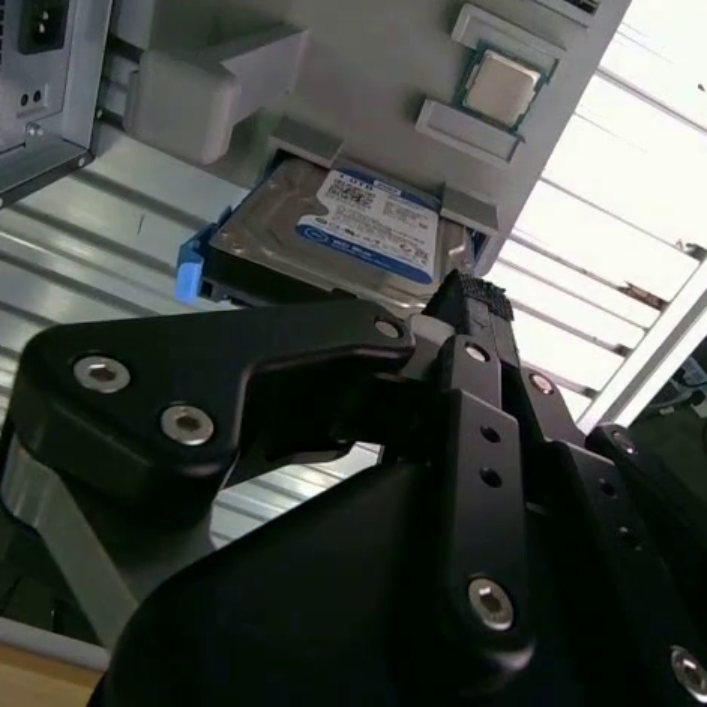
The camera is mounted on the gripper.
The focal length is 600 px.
Operator: Is the small processor chip @ x=497, y=84's width under 6.5 centimeters?
Robot: Yes.
Operator: distance from camera to the disk @ x=361, y=227? Report lengths in cm.
Robot: 26.2
Operator: From where this photo was taken, how far away is the small processor chip @ x=497, y=84? Report lengths in cm.
Robot: 30.0
